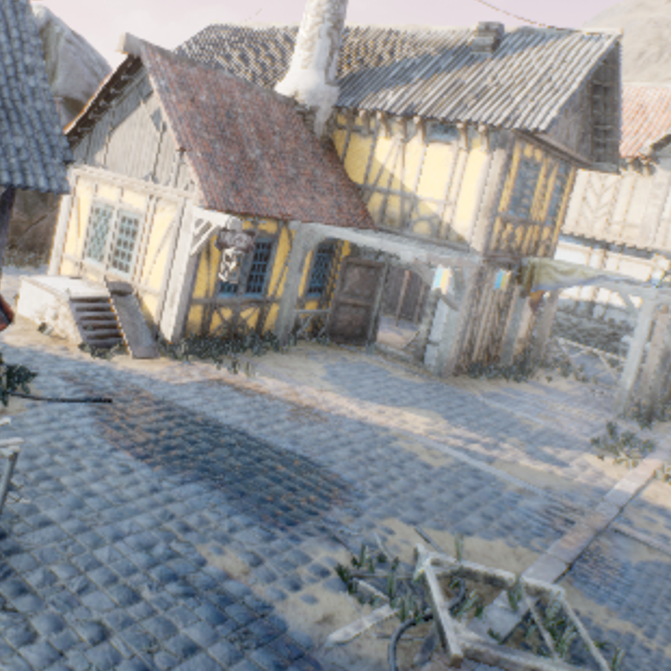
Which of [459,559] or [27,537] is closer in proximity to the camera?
[27,537]

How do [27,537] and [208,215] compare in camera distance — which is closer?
[27,537]

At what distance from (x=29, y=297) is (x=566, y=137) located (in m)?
13.9

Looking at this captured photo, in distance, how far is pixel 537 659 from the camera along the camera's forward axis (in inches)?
270

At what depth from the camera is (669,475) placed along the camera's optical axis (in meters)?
13.7

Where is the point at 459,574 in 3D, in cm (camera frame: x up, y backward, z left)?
(-243, -811, -120)

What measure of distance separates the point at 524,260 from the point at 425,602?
12880 millimetres

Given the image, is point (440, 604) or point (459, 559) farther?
point (459, 559)

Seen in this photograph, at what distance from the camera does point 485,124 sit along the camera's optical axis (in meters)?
15.8

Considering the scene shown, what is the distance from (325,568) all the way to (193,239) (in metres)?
7.08

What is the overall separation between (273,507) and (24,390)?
3.98 metres

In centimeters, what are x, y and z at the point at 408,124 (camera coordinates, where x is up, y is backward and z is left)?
(533, -1734, -174)

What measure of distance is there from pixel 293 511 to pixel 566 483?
5488 millimetres

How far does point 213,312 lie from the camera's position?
46.1 ft

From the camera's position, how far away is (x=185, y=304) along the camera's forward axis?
42.8ft

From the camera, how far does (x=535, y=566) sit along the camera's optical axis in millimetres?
8926

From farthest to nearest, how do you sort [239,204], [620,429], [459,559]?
[620,429]
[239,204]
[459,559]

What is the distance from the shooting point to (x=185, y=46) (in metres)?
22.8

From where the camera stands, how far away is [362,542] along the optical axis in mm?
8328

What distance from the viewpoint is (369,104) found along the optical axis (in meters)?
17.3

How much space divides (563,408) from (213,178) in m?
9.71

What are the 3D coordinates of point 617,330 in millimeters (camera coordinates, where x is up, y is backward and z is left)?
(469, -27284, -9734)

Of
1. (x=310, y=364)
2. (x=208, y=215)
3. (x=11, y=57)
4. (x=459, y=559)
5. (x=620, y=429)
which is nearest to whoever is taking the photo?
(x=459, y=559)
